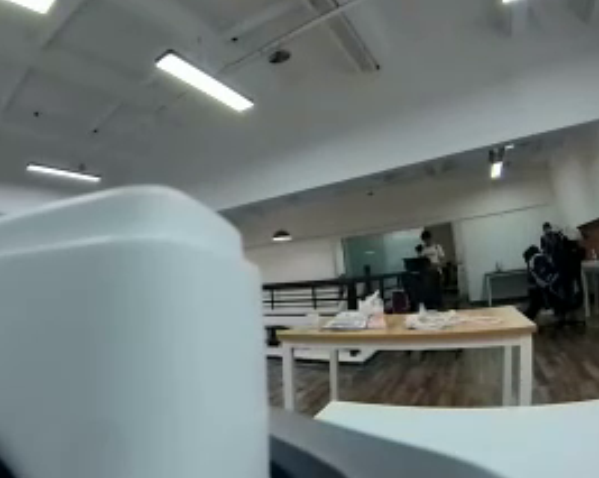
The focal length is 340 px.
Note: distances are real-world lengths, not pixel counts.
distance from point <458, 187> to point <312, 88>? Roughly is fine.
Approx. 3.3 m.
Figure out whether point <106, 122> or point <458, 187> is nearer the camera.
Point <106, 122>.
Point <77, 52> or point <312, 88>, which one's closer?
Point <77, 52>.
